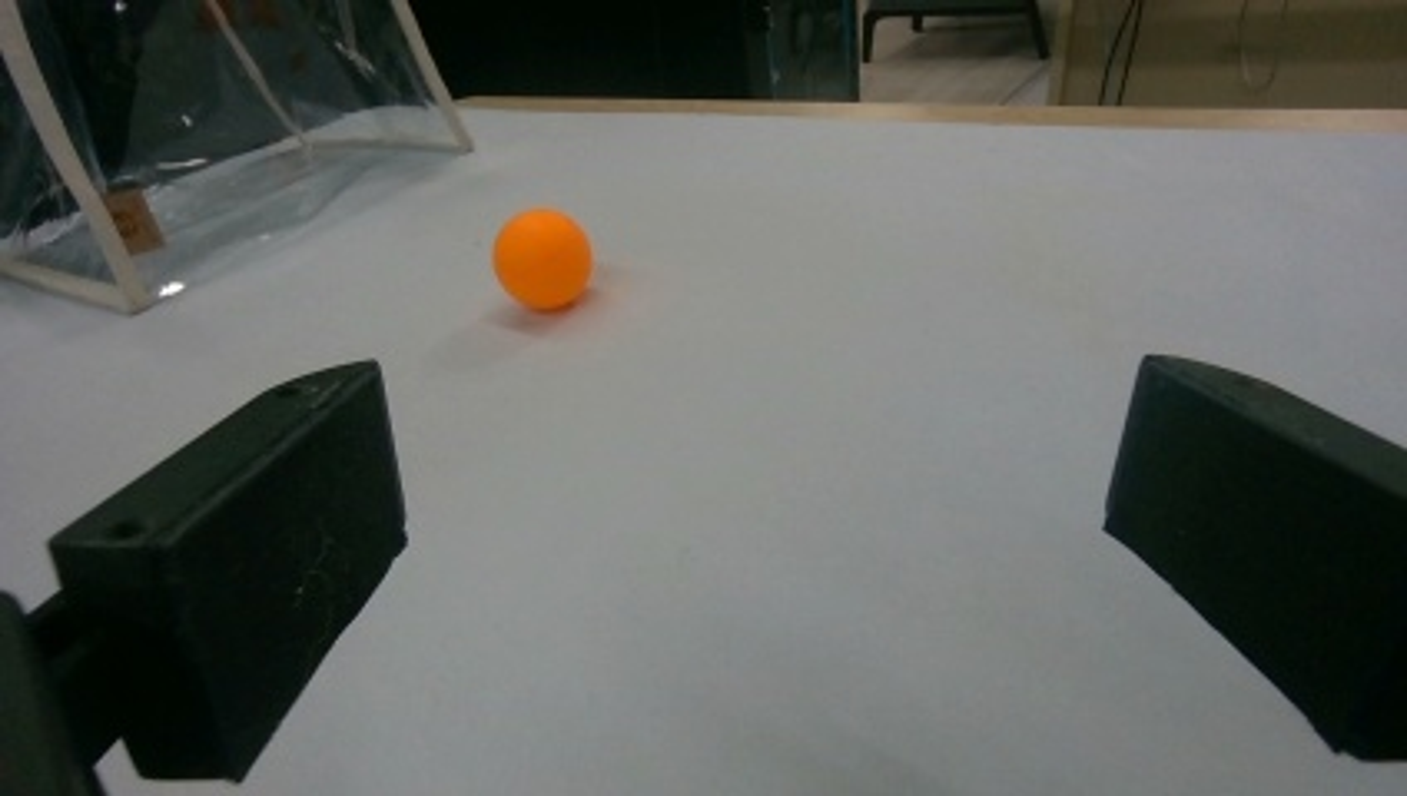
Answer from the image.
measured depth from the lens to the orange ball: 28.2 cm.
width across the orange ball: 3.9 cm.
